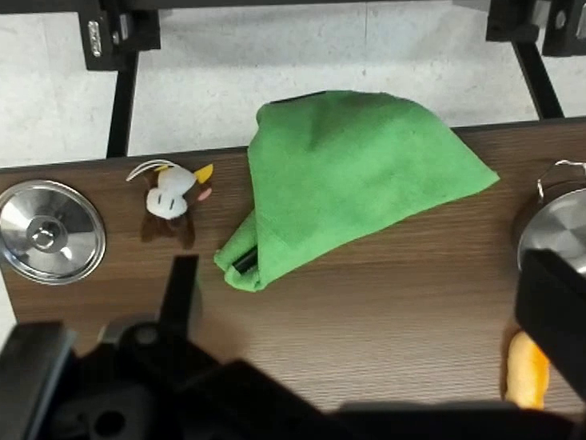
depth at the metal lid seen at [46, 232] = 0.488 metres.
which farther the spot at pixel [452, 83] or the spot at pixel [210, 366] = The spot at pixel [452, 83].
measured depth of the spot at pixel [117, 191] = 0.476 metres.
the plush toy seen at [171, 198] to the metal lid seen at [46, 232] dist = 0.125 metres.
the spot at pixel [140, 229] distance to camera = 0.490 metres.
measured distance the spot at pixel [210, 366] to the spot at pixel [530, 302] = 0.099 metres.
the plush toy seen at [171, 198] distance to camera = 0.448 metres.
the spot at pixel [336, 241] distance from viewpoint = 0.447 metres.
